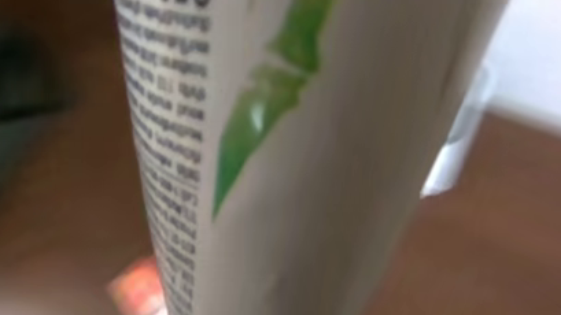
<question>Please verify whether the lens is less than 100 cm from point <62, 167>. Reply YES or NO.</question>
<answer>YES.</answer>
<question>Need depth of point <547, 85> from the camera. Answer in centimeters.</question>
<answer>About 47 cm.</answer>
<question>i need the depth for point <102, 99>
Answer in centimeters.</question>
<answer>About 63 cm.</answer>
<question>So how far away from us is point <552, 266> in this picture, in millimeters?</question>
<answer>About 442 mm.</answer>
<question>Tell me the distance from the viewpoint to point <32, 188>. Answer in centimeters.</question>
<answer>About 58 cm.</answer>
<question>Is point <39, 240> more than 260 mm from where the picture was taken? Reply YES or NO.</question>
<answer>YES.</answer>
